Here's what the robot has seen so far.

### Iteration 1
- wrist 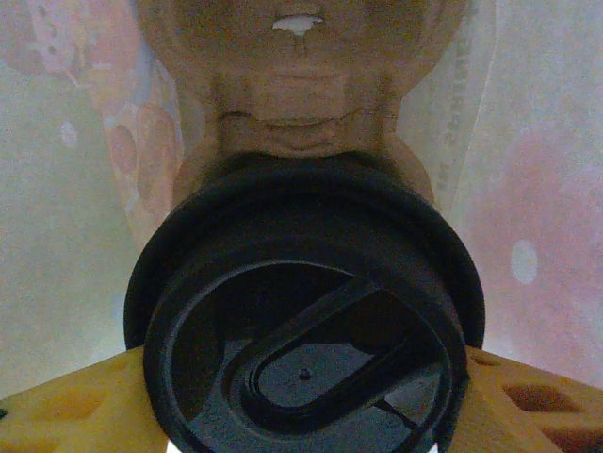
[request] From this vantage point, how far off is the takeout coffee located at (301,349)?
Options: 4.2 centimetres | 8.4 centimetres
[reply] 8.4 centimetres
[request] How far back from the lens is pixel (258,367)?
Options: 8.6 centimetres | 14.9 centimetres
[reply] 8.6 centimetres

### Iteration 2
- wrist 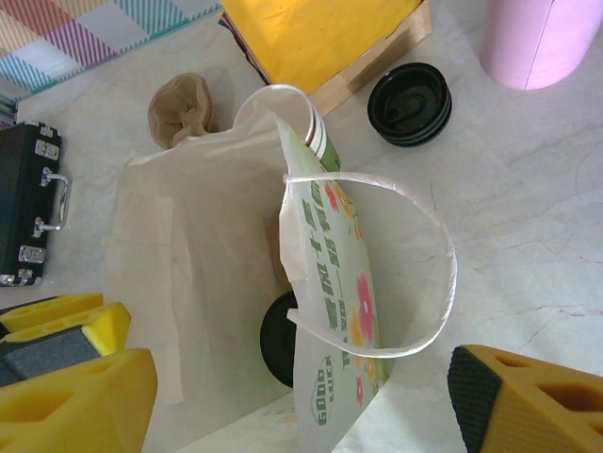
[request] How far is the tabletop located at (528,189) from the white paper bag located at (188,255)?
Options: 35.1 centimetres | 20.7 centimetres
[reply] 35.1 centimetres
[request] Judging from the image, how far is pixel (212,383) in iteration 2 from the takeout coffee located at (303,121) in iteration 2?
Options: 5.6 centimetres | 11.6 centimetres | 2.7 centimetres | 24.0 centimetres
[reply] 24.0 centimetres
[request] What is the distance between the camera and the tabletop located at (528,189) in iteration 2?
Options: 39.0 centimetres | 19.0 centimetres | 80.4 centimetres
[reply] 39.0 centimetres
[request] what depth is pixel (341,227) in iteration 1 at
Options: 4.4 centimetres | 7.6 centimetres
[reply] 7.6 centimetres
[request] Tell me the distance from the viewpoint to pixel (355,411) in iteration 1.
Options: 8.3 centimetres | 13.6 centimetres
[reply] 8.3 centimetres
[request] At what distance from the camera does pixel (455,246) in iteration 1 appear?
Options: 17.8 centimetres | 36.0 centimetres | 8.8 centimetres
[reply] 8.8 centimetres
